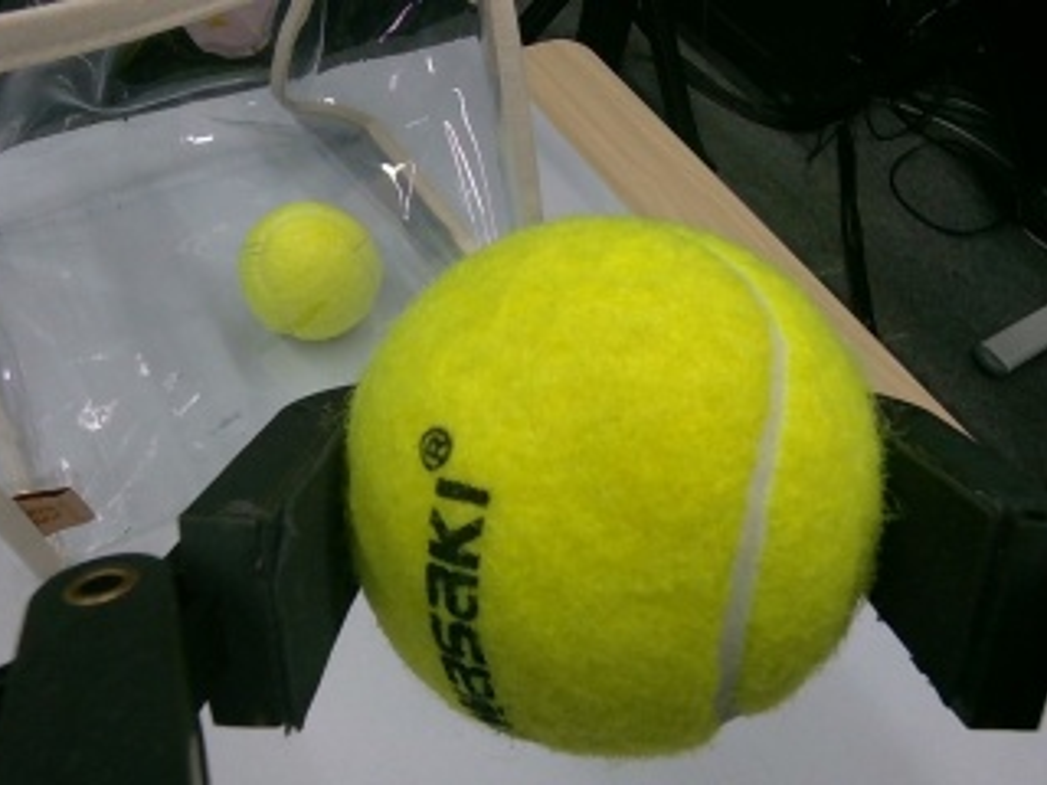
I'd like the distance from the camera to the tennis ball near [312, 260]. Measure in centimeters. 32.0 centimeters
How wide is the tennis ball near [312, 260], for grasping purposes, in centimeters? 6.3 centimeters
